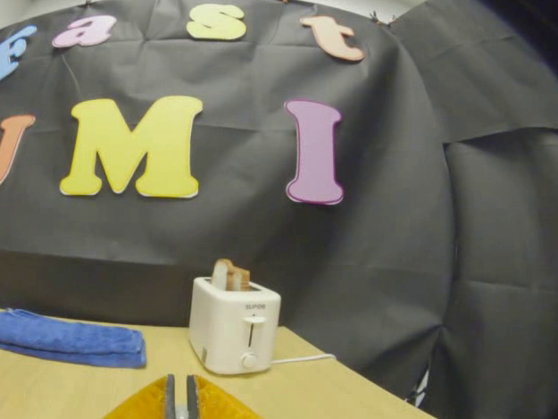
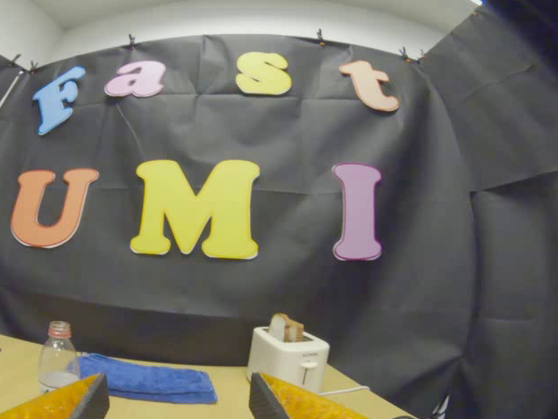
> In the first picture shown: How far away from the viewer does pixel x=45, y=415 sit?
185mm.
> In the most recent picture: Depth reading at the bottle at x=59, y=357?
244mm.
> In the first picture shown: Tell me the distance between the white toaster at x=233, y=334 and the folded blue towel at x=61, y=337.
354mm.
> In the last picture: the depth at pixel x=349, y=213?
855mm.
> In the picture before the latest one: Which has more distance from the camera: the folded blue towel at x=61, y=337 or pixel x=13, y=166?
Pixel x=13, y=166.
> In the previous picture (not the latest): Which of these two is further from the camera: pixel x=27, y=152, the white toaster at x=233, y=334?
Pixel x=27, y=152.
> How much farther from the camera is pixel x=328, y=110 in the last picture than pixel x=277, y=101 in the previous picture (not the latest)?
151mm.
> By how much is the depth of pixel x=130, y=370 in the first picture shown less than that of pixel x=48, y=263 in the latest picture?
291mm.
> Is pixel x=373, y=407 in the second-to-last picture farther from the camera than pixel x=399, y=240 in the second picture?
No.
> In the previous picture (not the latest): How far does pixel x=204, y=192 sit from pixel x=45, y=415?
628mm.
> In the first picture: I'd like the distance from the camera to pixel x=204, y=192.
713mm.
